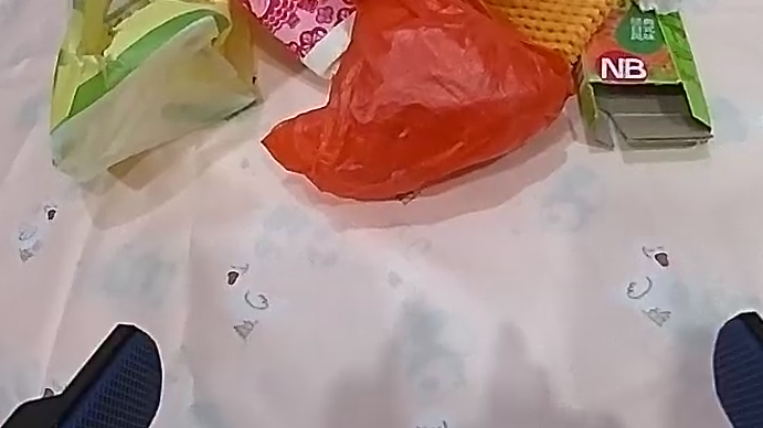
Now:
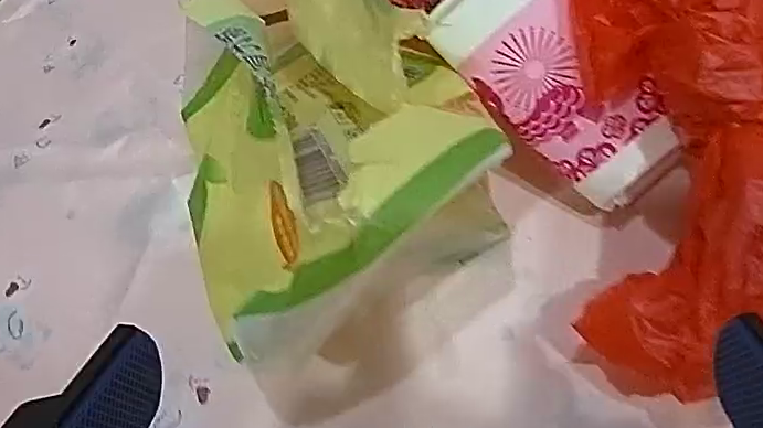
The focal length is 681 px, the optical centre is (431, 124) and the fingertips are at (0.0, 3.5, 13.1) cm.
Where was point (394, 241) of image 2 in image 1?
[128, 75]
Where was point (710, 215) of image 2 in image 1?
[345, 60]
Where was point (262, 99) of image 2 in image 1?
[76, 3]
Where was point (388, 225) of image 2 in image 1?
[125, 66]
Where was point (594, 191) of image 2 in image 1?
[315, 64]
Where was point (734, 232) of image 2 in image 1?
[352, 68]
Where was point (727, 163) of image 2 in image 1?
[358, 24]
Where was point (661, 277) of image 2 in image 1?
[319, 110]
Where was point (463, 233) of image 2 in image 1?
[223, 96]
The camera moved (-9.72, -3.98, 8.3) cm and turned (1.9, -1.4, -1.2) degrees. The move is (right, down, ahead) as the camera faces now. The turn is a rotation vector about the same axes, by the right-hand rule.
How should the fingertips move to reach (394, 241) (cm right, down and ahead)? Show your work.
In image 1: (128, 75)
Lens distortion: too large to triangulate
Depth by eye: about 15.4 cm
Right of the camera = (x - centre x) * depth / focal length = (394 - 431) * 15.4 / 681 = -0.8 cm
Down from the camera = (y - centre y) * depth / focal length = (241 - 124) * 15.4 / 681 = 2.6 cm
From the fingertips = (right, down, depth) - fingertips = (-0.8, 2.6, 15.4) - (0.0, 3.5, 13.1) = (-0.8, -0.9, 2.3) cm
Between the fingers? no
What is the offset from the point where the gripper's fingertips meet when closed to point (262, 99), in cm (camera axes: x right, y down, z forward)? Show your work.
In image 1: (76, 3)
Lens distortion: too large to triangulate
Depth by eye: about 18.0 cm
Right of the camera = (x - centre x) * depth / focal length = (262 - 431) * 18.0 / 681 = -4.5 cm
Down from the camera = (y - centre y) * depth / focal length = (99 - 124) * 18.0 / 681 = -0.7 cm
From the fingertips = (right, down, depth) - fingertips = (-4.5, -0.7, 18.0) - (0.0, 3.5, 13.1) = (-4.5, -4.2, 4.9) cm
Between the fingers? no
